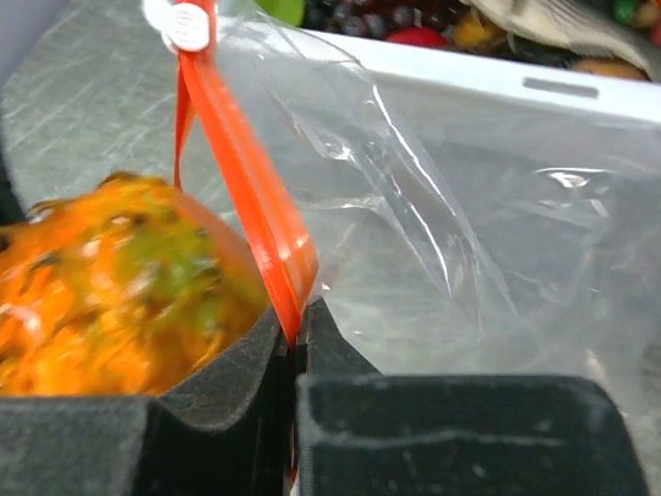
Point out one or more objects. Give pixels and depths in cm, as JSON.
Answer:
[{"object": "zipper", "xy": [250, 185], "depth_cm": 12.2}, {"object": "bag", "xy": [453, 243], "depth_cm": 39.7}]

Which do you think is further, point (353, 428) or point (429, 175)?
point (429, 175)

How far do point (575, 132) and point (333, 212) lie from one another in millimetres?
175

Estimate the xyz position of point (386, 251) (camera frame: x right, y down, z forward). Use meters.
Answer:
(0.042, 0.003, 0.406)

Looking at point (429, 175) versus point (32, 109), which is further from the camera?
point (32, 109)

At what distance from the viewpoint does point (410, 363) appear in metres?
0.39

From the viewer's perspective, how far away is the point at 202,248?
0.15 meters

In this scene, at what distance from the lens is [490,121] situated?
379mm

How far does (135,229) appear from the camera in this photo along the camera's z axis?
0.15m

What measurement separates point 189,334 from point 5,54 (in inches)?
27.02

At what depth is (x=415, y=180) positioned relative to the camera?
0.39 m

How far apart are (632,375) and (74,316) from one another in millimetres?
356

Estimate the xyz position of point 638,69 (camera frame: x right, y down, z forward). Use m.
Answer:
(0.199, -0.116, 0.343)

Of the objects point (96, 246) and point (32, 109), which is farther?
point (32, 109)

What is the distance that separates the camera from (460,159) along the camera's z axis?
1.410ft

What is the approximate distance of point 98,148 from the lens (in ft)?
1.86

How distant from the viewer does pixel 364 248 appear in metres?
0.41

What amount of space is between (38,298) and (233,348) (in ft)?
0.23
